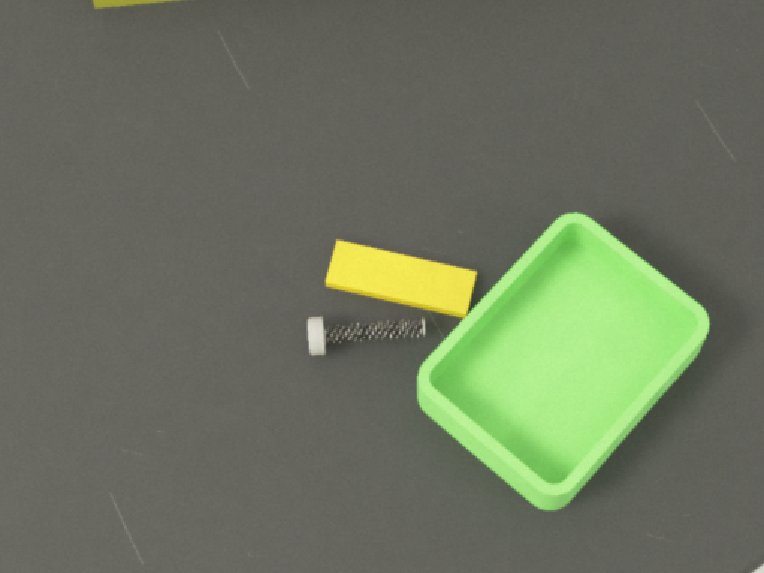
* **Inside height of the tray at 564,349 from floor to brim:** 23 millimeters
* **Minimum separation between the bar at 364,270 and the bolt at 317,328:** 9 millimeters
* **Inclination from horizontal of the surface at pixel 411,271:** 0 degrees
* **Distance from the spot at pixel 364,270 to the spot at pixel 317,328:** 45 millimeters
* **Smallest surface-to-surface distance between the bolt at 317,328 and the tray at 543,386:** 13 millimeters
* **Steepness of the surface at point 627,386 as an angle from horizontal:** 0 degrees
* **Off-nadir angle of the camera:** 22 degrees
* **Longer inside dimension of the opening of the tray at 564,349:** 116 millimeters
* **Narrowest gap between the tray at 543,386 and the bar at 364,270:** 6 millimeters
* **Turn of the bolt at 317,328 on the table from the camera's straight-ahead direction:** 87 degrees
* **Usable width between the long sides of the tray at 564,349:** 85 millimeters
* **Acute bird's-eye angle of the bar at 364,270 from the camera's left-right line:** 14 degrees
